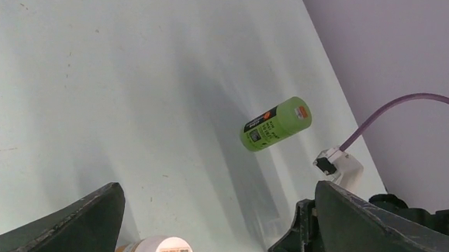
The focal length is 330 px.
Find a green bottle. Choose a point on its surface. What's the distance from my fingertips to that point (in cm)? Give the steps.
Where the fingertips would meet: pixel (218, 189), depth ≈ 14.9 cm
Green bottle: pixel (284, 119), depth ≈ 47.2 cm
Ahead = object depth − fingertip depth = 47.2 − 14.9 = 32.3 cm
Right of the fingertips ≈ 9.0 cm
Down from the fingertips ≈ -5.7 cm
Distance = √(ahead² + right² + down²) = √(32.3² + 9.0² + (-5.7)²) = 34.0 cm
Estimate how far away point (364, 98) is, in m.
0.85
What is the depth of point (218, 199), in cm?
46.9
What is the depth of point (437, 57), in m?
0.72
